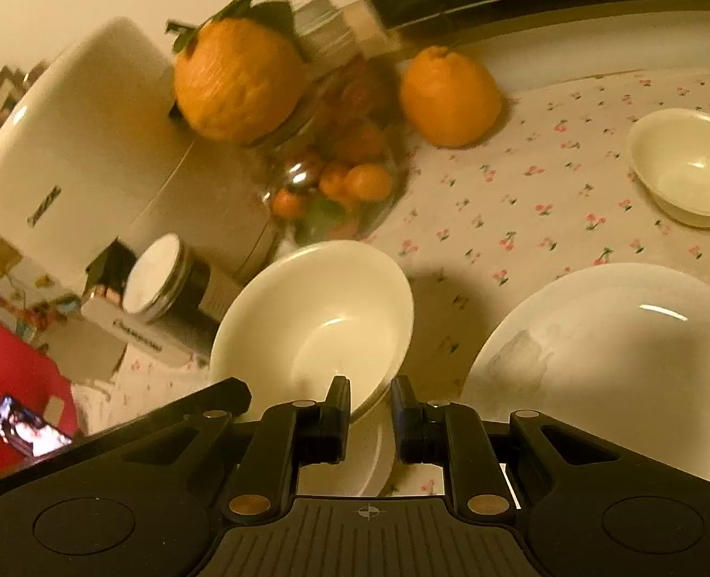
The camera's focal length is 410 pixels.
Does the camera see the large white plate at pixel (x=625, y=370) from a shorter distance than pixel (x=44, y=114)? (yes/no)
Yes.
Does the camera see pixel (x=73, y=187) from a shorter distance than pixel (x=251, y=219)? (yes/no)
Yes.
Does the camera see pixel (x=116, y=345) from a shorter distance than pixel (x=517, y=275)? (yes/no)
No.
Does the camera see pixel (x=605, y=547) from a shorter distance than pixel (x=387, y=121)? (yes/no)
Yes.
How far apart, point to point, are pixel (x=73, y=187) and pixel (x=517, y=275) (centimeters)? A rough figure will do.
Roughly 35 centimetres.
